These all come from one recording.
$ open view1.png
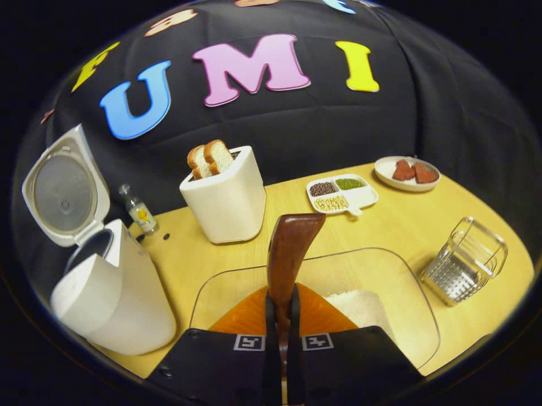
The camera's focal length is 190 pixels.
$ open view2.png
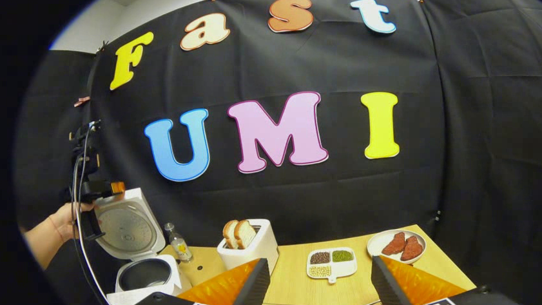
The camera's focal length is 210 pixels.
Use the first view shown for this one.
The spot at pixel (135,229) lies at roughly 0.55 meters from the camera.
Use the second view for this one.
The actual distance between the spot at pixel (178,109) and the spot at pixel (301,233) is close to 0.79 meters.
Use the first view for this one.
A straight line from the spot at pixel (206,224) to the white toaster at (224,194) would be 0.09 meters long.
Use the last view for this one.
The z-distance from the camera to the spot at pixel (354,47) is 0.71 meters.
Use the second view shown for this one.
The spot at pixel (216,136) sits 0.81 meters from the camera.
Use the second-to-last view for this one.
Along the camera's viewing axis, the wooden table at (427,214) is 0.27 meters out.
